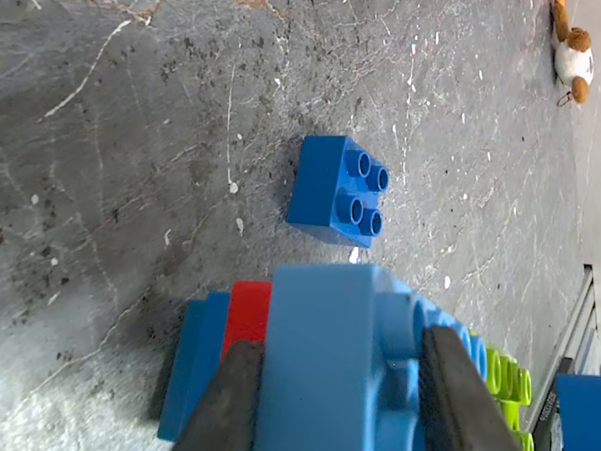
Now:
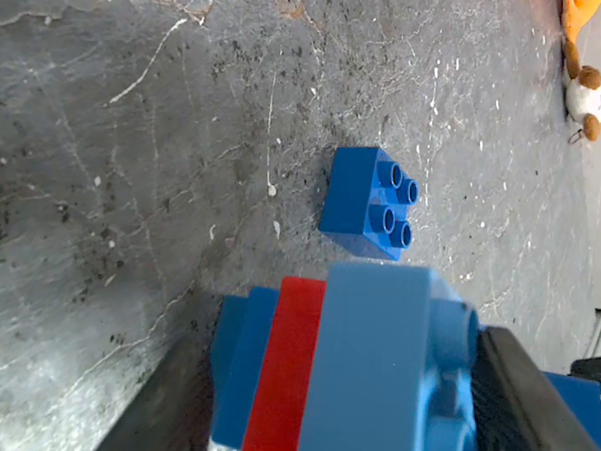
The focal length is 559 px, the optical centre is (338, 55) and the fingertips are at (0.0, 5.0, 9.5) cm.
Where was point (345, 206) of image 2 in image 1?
[312, 197]
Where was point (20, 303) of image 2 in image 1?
out of view
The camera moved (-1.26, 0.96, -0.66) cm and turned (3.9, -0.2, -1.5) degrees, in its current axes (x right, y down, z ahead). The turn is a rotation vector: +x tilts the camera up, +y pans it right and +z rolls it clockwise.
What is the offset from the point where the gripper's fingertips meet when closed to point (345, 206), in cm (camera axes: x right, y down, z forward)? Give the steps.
Match in image 1: (312, 197)
Lens distortion: small
With the camera's turn undone = (312, 197) rotated by (-3.9, 0.2, 1.5) degrees = (309, 238)
Shift in x = 309 - 345 = -36 px
Pixels from centre = 309 - 338 = -29 px
Depth = (focal length × move right - pixels from centre × move ahead) / shift = (559 × (-1.26) - (-29) × (-0.66)) / (-36) = (-704.34 - 19.14) / (-36) = -723.48 / (-36) = 20.1 cm
Right of the camera ≈ 0.2 cm
Down from the camera ≈ 5.1 cm
Offset = (right, down, depth) - fingertips = (0.2, 5.1, 20.1) - (0.0, 5.0, 9.5) = (0.2, 0.1, 10.6) cm
If I closed now, would that point be between the fingertips? no
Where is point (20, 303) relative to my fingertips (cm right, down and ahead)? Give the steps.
Match in image 1: out of view, so can't triangulate
Depth by eye ≈ 11.4 cm
Right of the camera ≈ -6.5 cm
Down from the camera ≈ 4.7 cm
Offset = (right, down, depth) - fingertips = (-6.5, 4.7, 11.4) - (0.0, 5.0, 9.5) = (-6.5, -0.3, 1.9) cm
If I closed now, would that point be between the fingertips? no
